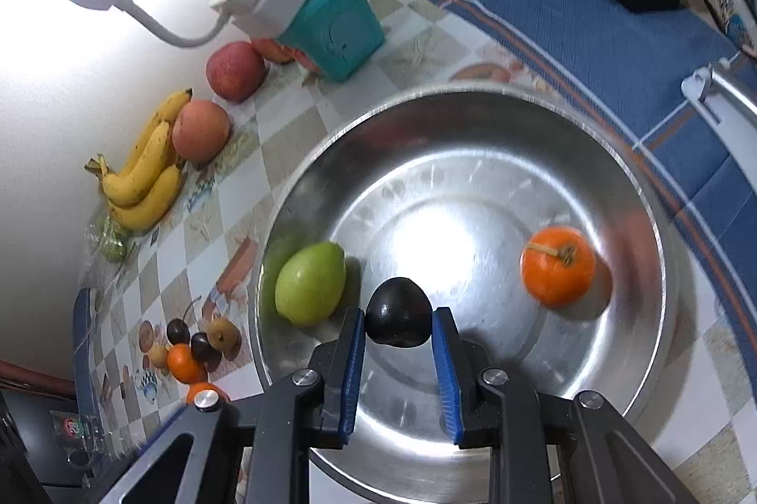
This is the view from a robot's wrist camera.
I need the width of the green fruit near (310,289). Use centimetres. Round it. roughly 4 centimetres
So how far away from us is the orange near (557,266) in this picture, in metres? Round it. Depth: 0.13 metres.
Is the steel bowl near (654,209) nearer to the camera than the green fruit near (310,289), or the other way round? The steel bowl is closer to the camera.
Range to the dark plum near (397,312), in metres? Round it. It's roughly 0.12 metres from the lens.
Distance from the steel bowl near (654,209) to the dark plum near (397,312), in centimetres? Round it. I get 12 centimetres.
